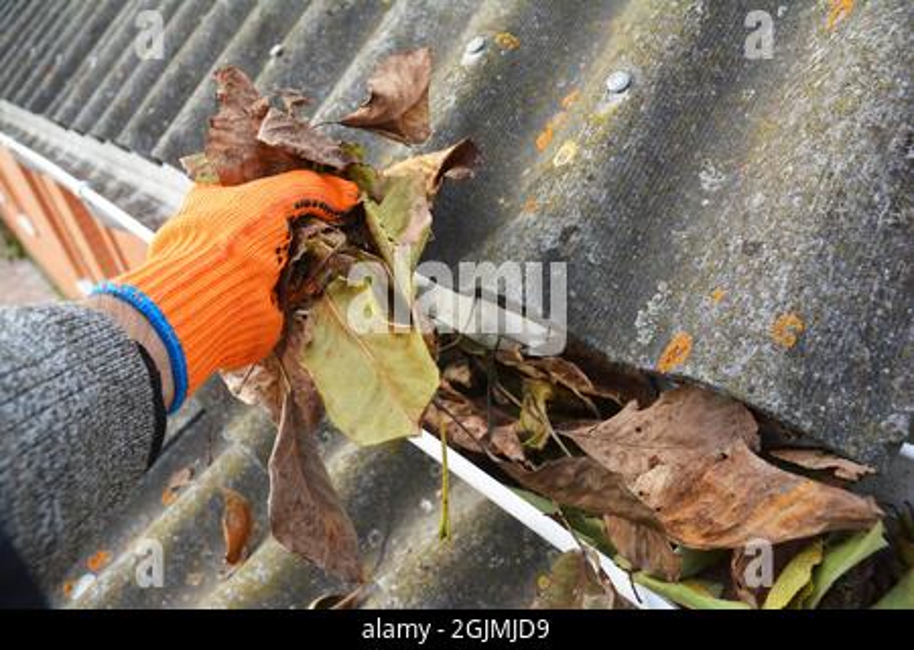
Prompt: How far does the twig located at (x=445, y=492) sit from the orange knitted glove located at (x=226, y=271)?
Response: 180 mm

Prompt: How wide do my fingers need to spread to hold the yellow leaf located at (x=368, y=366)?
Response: 64 mm

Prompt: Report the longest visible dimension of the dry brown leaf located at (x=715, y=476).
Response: 158 mm

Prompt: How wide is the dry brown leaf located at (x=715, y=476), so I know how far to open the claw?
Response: 77 mm

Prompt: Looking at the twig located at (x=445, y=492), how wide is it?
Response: 5 mm

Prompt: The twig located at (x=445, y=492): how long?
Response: 64 mm

